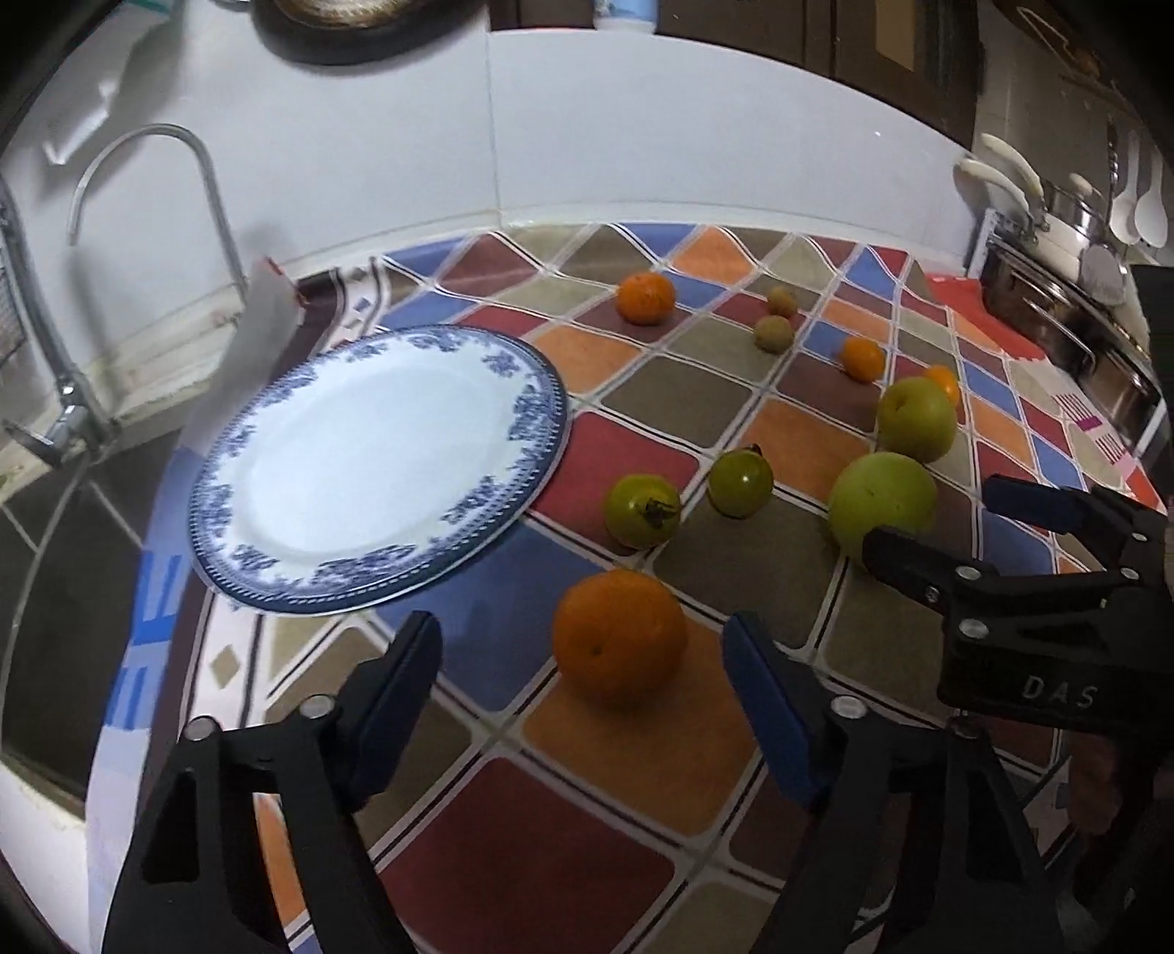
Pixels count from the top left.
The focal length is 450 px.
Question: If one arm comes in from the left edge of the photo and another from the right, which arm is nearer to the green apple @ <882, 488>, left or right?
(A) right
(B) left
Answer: (A)

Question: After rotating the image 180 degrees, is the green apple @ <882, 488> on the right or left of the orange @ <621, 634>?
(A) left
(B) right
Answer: (A)

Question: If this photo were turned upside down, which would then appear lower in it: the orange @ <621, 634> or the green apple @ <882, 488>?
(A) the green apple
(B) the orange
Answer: (A)

